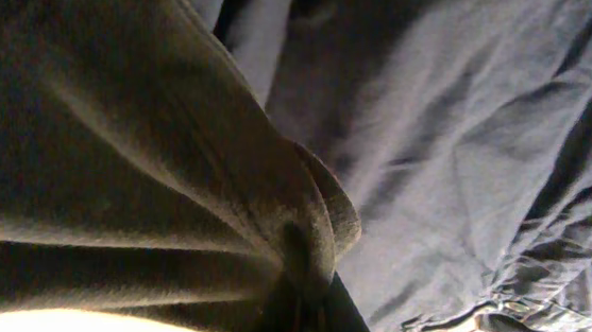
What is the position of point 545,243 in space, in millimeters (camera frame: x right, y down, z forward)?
(165, 51, 222)

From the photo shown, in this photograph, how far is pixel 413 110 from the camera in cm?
12.6

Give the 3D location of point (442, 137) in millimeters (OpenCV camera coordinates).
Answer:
(60, -12, 138)

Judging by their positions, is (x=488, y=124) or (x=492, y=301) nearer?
(x=488, y=124)

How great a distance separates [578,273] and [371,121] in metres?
0.217

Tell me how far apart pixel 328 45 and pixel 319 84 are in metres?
0.015

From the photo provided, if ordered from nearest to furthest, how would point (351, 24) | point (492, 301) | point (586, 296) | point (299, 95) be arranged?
point (351, 24), point (299, 95), point (586, 296), point (492, 301)

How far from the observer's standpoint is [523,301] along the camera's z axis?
0.264 meters

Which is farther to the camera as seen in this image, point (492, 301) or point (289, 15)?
point (492, 301)

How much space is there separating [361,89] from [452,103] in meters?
0.041

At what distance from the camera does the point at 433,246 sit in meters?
0.189

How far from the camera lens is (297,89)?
0.134m

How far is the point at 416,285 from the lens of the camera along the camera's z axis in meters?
0.208

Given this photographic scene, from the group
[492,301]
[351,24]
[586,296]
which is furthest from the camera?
[492,301]

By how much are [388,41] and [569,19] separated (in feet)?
0.271

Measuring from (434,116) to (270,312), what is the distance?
0.330 ft

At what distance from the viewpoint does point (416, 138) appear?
0.135 m

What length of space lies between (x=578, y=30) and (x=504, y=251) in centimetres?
13.2

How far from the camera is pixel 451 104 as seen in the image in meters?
0.133

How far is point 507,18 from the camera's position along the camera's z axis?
0.121 meters

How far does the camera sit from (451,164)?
0.153 meters

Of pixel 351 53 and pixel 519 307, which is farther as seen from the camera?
pixel 519 307

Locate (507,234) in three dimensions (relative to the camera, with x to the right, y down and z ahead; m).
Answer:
(0.123, 0.040, 0.196)
